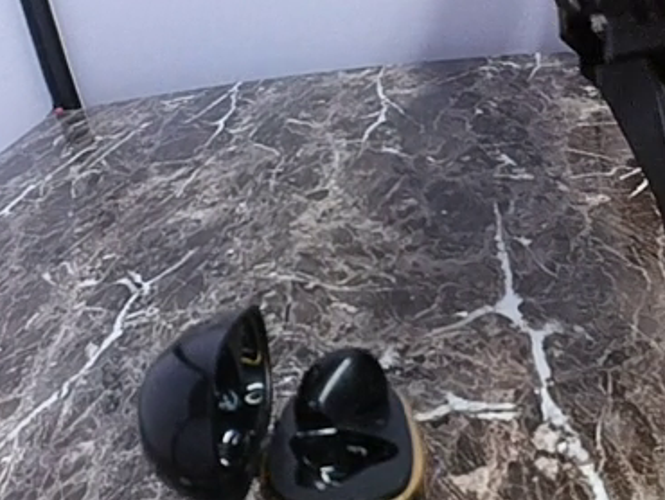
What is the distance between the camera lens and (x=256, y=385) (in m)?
0.09

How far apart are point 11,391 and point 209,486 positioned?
0.954 ft

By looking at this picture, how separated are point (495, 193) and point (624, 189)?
8.5 cm

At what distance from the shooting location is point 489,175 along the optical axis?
40.9 centimetres

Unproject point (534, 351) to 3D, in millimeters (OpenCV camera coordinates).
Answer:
(91, 46, 267)

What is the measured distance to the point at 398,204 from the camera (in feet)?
1.31

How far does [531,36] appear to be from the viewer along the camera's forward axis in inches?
26.33

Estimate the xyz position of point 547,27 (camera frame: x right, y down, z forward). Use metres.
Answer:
(0.250, -0.257, 0.656)

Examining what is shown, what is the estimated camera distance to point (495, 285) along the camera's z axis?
1.023 feet

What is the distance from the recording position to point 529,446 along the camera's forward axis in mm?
225

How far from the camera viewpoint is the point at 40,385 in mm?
309

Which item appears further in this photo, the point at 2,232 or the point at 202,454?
the point at 2,232

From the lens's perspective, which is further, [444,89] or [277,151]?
[444,89]

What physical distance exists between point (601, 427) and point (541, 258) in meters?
0.12

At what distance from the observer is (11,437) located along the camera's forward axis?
0.28 meters

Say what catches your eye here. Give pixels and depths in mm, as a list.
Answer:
- hinged lid [205,409]: 77 mm

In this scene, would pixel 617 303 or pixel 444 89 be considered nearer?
pixel 617 303

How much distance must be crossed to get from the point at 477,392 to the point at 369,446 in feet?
0.61
